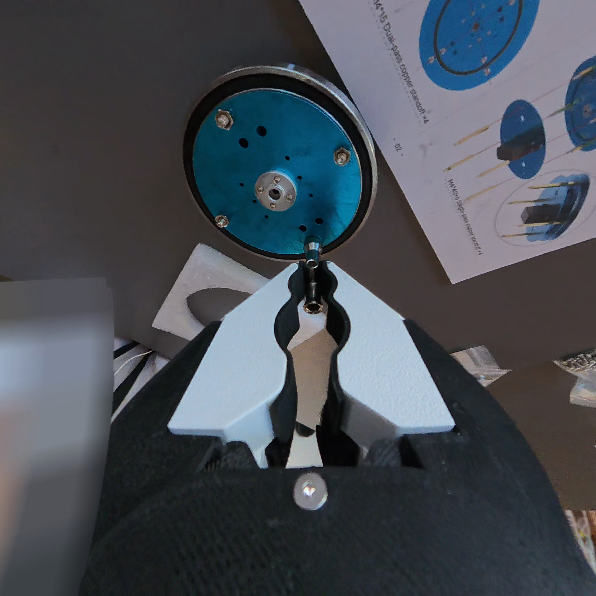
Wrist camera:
**Question:** I need to know: is the spot at pixel (511, 310) nearer the camera than the spot at pixel (571, 1) is? Write 1 for yes and 0 for no.
**Answer:** 0

**Question:** Find the depth of the spot at pixel (284, 55). A rough figure will do.
**Answer:** The camera is 12 centimetres from the spot at pixel (284, 55).

**Question:** depth check: the spot at pixel (439, 580) vs the spot at pixel (409, 200), which is farther
**Answer:** I'd go with the spot at pixel (409, 200).

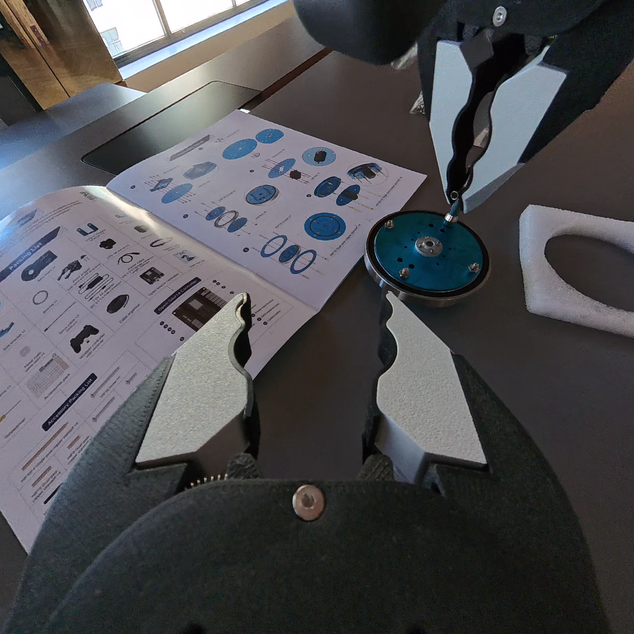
**Question:** I need to know: is the spot at pixel (270, 153) nearer the camera than the spot at pixel (140, 118) is? Write 1 for yes and 0 for no.
**Answer:** 1

**Question:** Find the depth of the spot at pixel (37, 59). A rough figure will do.
**Answer:** The camera is 179 centimetres from the spot at pixel (37, 59).

**Question:** depth check: the spot at pixel (228, 46) vs the spot at pixel (118, 295), which is farther
**Answer:** I'd go with the spot at pixel (228, 46).

